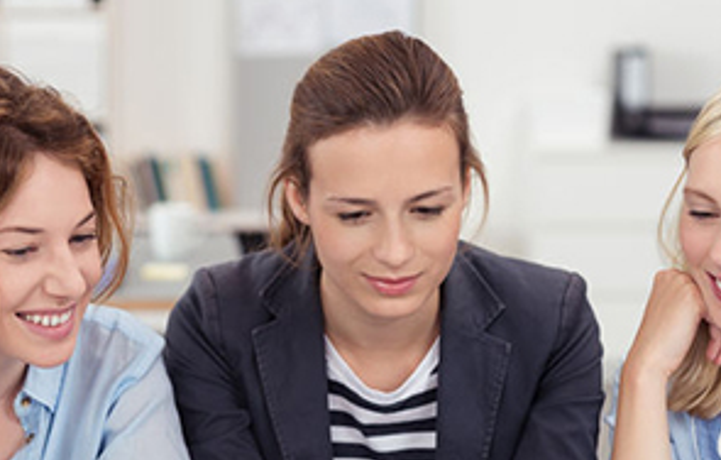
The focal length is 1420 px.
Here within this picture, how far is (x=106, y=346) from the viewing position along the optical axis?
1727 mm

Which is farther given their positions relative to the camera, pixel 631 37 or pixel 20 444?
pixel 631 37

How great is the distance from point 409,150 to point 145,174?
3.76m

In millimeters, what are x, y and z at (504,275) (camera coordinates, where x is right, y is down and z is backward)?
(187, 60, -1882)

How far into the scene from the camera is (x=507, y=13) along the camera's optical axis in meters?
5.65

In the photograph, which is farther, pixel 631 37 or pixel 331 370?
pixel 631 37

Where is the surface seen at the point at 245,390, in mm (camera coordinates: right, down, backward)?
(-146, 204, -1793)

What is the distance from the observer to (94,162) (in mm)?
1680

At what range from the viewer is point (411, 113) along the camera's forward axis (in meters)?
1.79

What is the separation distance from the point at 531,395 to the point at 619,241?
11.1 feet

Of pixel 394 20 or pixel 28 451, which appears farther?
pixel 394 20

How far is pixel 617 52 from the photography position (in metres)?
5.54

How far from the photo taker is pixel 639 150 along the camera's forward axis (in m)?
5.17

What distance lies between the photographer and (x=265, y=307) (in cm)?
184

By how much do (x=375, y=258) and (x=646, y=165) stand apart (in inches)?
139

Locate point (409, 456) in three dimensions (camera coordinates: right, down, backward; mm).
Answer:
(62, 289, -1820)

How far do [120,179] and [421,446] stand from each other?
20.3 inches

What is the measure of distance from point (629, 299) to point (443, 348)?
136 inches

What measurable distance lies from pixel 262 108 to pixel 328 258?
12.4 feet

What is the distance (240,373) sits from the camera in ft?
5.88

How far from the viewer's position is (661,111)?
17.8 ft
